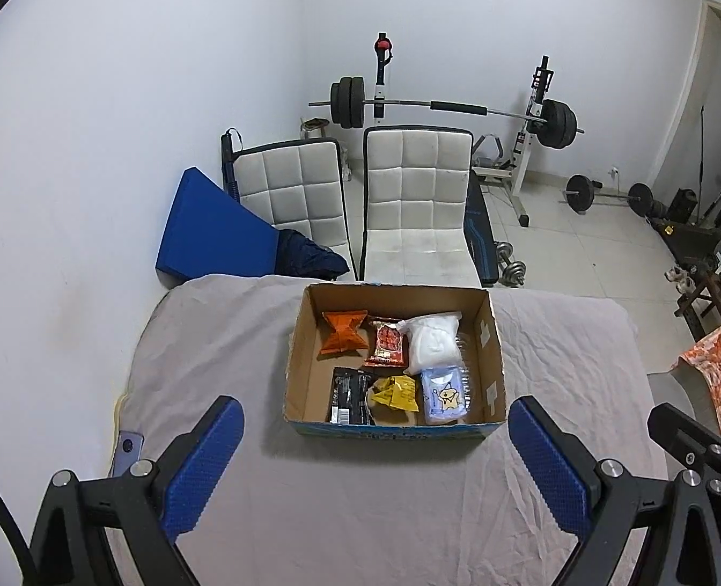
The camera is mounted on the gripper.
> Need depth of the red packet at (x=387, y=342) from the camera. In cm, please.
around 59.6cm
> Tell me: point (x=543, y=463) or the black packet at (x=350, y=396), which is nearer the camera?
point (x=543, y=463)
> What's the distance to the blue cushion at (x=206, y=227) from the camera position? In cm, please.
around 80.2cm
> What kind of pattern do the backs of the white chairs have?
The white chair backs have a padded grid of stitched squares.
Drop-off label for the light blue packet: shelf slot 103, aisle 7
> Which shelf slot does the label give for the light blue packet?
Shelf slot 103
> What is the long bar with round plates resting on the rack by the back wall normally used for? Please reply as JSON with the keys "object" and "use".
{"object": "barbell", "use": "lifting weights for strength training"}
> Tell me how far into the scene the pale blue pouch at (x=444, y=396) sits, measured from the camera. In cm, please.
around 52.3cm
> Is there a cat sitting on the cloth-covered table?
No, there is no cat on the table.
